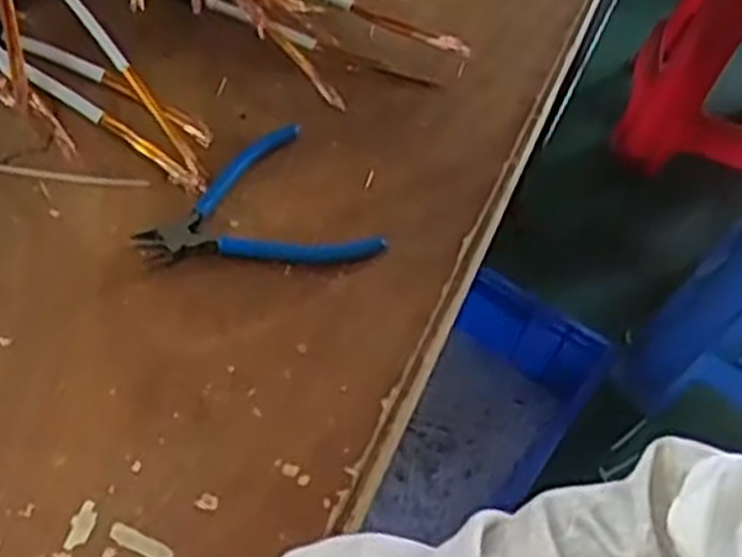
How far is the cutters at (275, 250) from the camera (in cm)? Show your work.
Endpoints: (131, 240), (387, 242)
Actual span ≈ 15.6 cm
Span in the image = √((387 - 131)² + (242 - 240)²) = 256 px
Focal length ≈ 950 px
Depth = focal length · actual span / span in the image = 950 · 15.6 / 256 = 57.9 cm
